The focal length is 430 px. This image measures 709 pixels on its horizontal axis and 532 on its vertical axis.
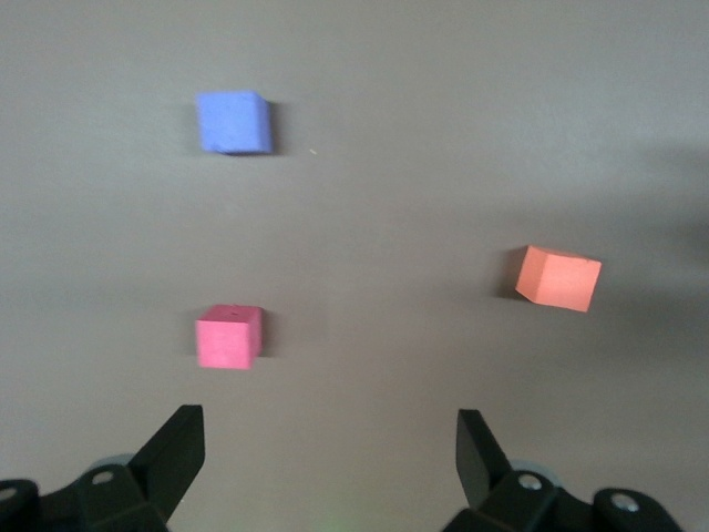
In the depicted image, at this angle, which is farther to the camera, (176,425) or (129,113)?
(129,113)

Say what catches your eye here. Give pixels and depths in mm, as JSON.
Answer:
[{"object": "orange block", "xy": [557, 278], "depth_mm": 481}, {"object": "purple-blue cube", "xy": [233, 119], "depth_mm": 444}, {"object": "red-pink cube", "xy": [229, 335], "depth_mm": 501}]

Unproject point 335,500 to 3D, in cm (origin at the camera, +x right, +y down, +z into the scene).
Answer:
(-3.3, 33.5, 62.3)

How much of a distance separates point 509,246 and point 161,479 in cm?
48.6

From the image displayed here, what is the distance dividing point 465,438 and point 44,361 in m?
0.64

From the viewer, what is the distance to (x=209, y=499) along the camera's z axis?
626 millimetres

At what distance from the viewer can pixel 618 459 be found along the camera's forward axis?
600mm

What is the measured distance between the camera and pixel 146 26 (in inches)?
18.82

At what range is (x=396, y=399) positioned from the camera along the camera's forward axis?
58.3 centimetres

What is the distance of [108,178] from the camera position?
20.39 inches

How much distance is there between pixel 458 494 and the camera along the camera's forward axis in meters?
0.62

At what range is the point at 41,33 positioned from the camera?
1.578 feet

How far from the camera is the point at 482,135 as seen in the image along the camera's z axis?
0.50m

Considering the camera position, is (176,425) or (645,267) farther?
(645,267)

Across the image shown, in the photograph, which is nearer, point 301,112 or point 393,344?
point 301,112

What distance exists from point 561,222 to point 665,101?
17.4 cm

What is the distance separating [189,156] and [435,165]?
294mm

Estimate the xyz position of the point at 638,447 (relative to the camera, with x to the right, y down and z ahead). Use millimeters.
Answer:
(393, 247, 595)
